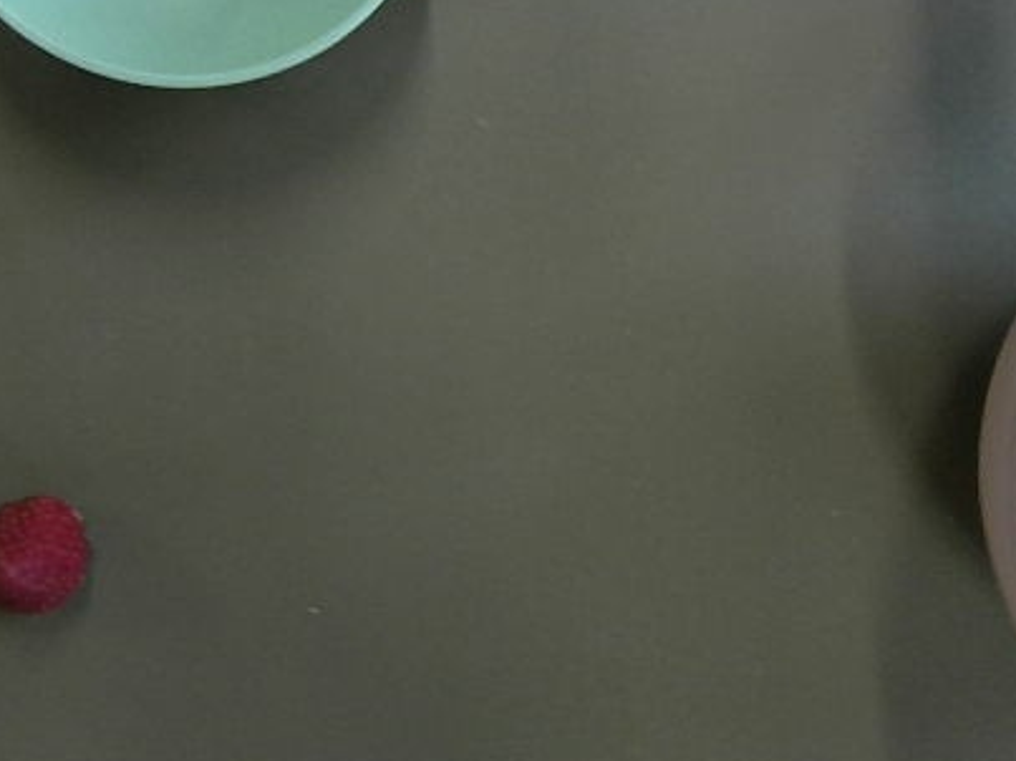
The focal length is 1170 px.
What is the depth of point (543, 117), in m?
0.361
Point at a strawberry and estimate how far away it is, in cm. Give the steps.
Location: (31, 543)
Edges: (30, 497), (30, 613)
Span in pixels = 613 - 497 = 116 px
Real span ≈ 3.1 cm
Depth = focal length · real span / span in pixels = 1170 · 3.1 / 116 = 31.3 cm
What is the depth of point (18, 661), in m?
0.340
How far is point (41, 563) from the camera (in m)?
0.317
